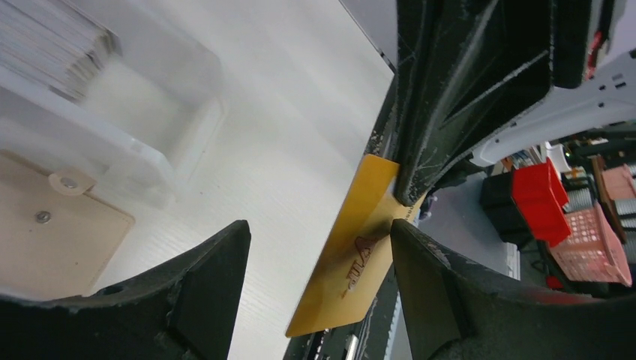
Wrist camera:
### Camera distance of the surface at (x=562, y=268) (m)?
1.286

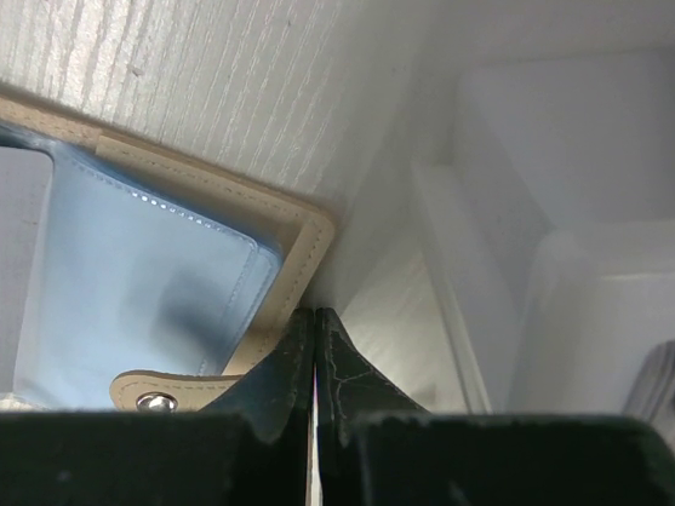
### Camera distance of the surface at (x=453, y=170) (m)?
0.117

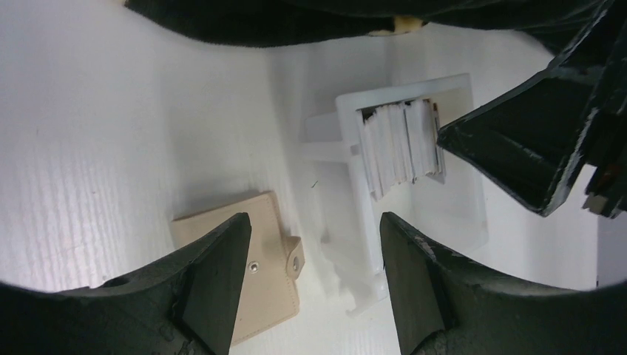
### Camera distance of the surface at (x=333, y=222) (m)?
0.273

